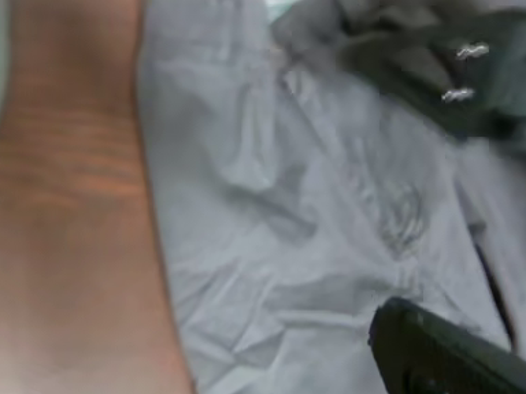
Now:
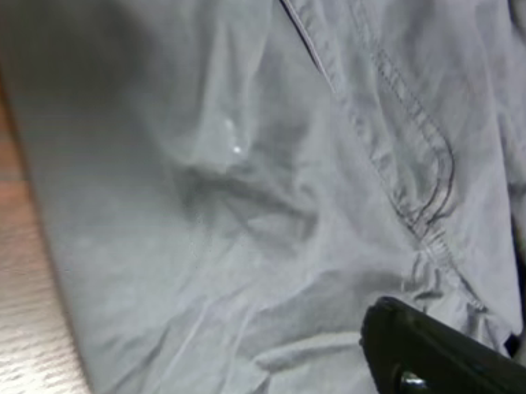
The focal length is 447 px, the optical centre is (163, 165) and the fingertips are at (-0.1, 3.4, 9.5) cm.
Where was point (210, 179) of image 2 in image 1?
[247, 193]
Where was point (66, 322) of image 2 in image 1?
[158, 254]
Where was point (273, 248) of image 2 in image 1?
[285, 237]
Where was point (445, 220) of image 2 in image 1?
[417, 241]
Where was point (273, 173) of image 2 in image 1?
[287, 195]
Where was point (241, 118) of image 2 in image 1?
[265, 160]
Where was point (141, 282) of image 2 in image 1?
[201, 239]
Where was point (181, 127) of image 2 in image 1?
[228, 161]
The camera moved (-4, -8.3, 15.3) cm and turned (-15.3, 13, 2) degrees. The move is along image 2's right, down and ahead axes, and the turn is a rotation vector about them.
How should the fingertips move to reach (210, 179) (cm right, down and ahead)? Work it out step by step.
Match in image 1: (247, 193)
Lens distortion: small
With the camera's turn undone = (247, 193) rotated by (15.3, -13, -2) degrees = (143, 71)
Shift in y = 71 - 179 = -108 px
Pixels from centre = 71 - 165 = -94 px
Depth = (focal length * move down - pixels from centre * move ahead) / shift = (447 * (-8.3) - (-94) * 15.3) / (-108) = (-3710.1 - (-1438.2)) / (-108) = -2271.9 / (-108) = 21.0 cm
Right of the camera = (x - centre x) * depth / focal length = (210 - 163) * 21.0 / 447 = 2.2 cm
Down from the camera = (y - centre y) * depth / focal length = (179 - 165) * 21.0 / 447 = 0.7 cm
From the fingertips = (right, down, depth) - fingertips = (2.2, 0.7, 21.0) - (-0.1, 3.4, 9.5) = (2.3, -2.7, 11.5) cm
Between the fingers? no
